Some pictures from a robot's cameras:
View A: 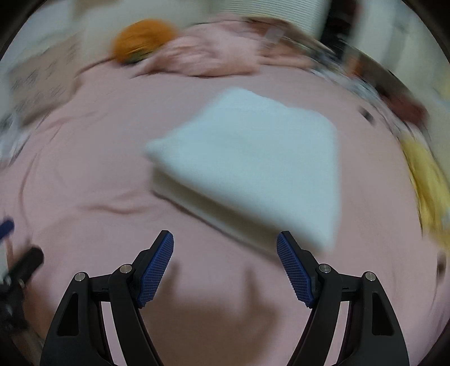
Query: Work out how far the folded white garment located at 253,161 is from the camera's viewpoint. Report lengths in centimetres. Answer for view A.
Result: Close to 16.5 cm.
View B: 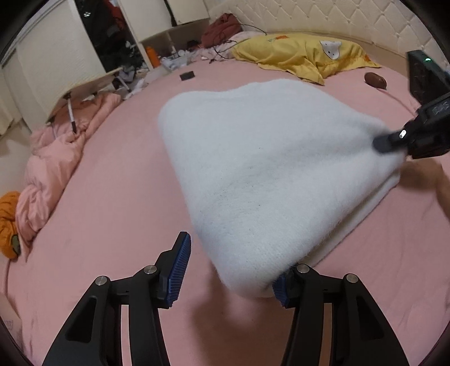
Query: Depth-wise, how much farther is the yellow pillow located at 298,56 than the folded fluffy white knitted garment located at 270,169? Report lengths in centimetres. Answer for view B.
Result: It's 23.7 cm farther away.
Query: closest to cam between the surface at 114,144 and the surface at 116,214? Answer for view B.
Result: Closer: the surface at 116,214
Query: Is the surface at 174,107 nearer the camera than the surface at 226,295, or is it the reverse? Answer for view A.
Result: That would be the surface at 226,295.
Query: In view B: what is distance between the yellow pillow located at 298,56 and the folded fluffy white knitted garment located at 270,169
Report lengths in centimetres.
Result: 47.1 cm
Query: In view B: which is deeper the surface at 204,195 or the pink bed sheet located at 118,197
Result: The pink bed sheet located at 118,197 is further away.
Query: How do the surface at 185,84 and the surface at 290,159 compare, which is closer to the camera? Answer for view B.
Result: the surface at 290,159
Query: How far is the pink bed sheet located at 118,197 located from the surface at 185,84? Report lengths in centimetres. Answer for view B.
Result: Roughly 57.7 cm.
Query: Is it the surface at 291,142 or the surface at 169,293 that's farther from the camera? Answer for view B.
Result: The surface at 291,142, it's more distant.
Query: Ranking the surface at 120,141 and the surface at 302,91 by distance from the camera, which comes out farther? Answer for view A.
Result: The farther one is the surface at 302,91.
